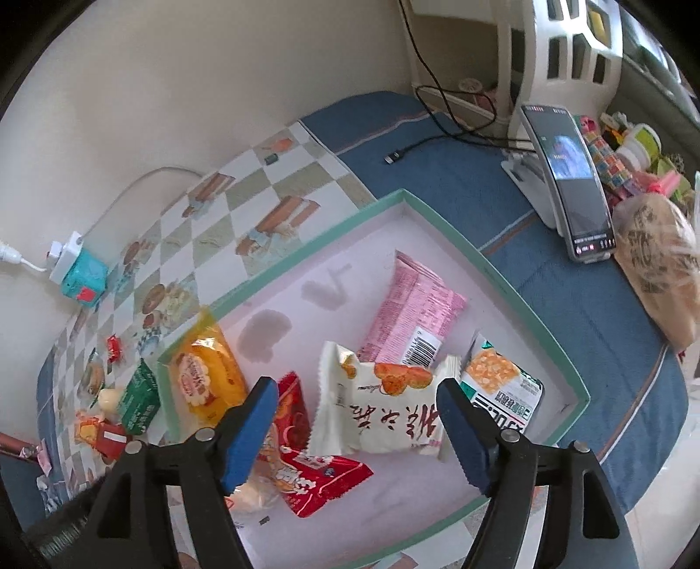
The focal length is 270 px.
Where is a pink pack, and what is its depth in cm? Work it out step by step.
Position in the image: (419, 310)
Edge pixels: (380, 306), (448, 332)
Apparent size = sqrt((448 - 380)^2 + (332 - 306)^2) = 73 px
Real size: about 4.6 cm
Depth = focal length * real size / apparent size = 270 * 4.6 / 73 = 17.0 cm
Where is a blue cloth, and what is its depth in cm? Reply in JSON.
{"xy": [355, 131], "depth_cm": 32.8}
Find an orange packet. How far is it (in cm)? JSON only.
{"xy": [205, 372], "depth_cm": 17.4}
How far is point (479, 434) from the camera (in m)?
0.069
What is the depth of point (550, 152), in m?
0.169
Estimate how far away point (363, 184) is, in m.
0.276
